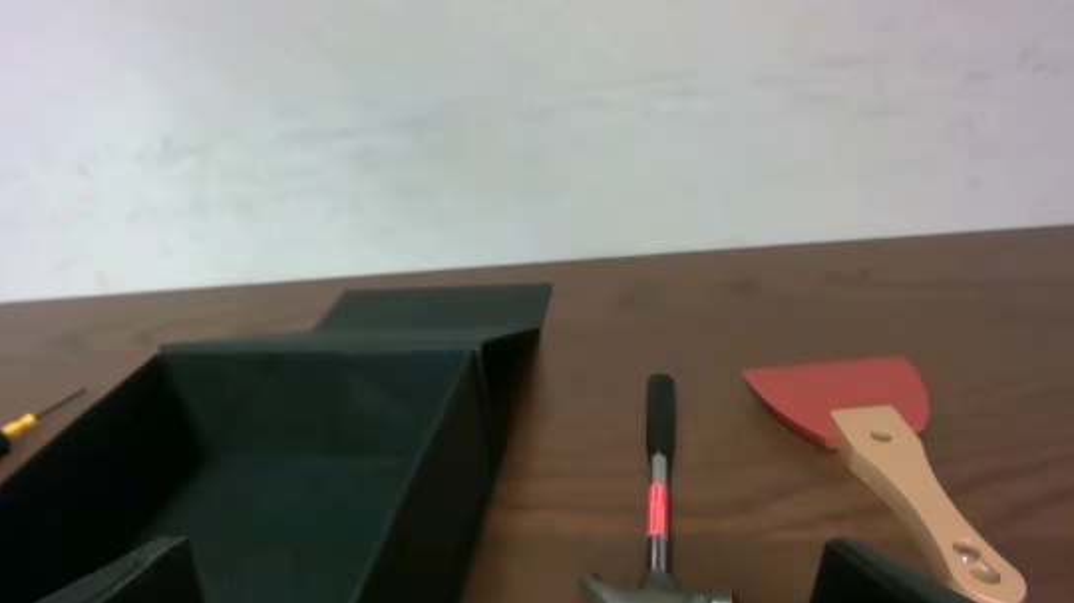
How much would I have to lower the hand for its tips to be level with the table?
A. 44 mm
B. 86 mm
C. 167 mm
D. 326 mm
C. 167 mm
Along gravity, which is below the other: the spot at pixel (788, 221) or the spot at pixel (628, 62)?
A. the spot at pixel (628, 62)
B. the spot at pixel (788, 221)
B. the spot at pixel (788, 221)
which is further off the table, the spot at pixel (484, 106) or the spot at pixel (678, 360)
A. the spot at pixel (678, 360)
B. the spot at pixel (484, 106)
B. the spot at pixel (484, 106)
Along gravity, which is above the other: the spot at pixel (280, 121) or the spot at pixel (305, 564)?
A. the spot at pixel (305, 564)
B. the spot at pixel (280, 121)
B. the spot at pixel (280, 121)
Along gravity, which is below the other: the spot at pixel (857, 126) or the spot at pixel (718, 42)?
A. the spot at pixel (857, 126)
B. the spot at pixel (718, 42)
A. the spot at pixel (857, 126)
